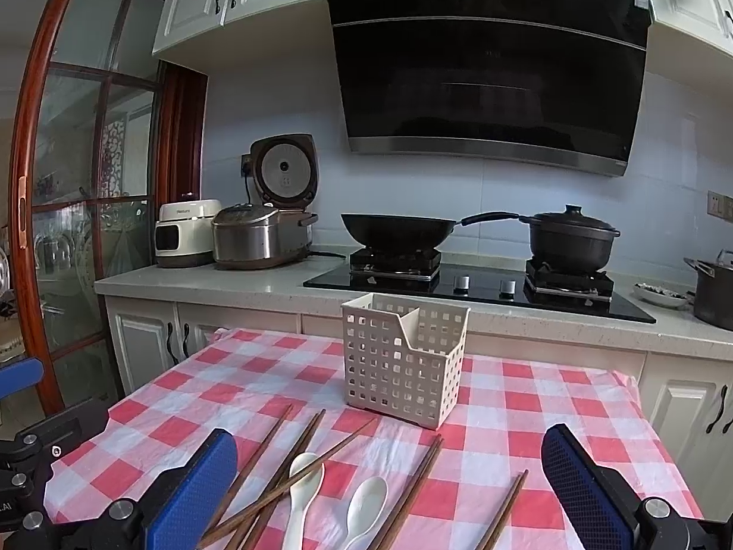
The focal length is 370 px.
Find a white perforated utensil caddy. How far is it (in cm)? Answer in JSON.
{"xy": [403, 347], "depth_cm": 44.2}
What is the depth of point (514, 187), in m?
1.107
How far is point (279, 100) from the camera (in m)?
1.177
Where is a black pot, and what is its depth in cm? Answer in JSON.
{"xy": [574, 243], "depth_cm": 77.2}
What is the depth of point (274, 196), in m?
1.222
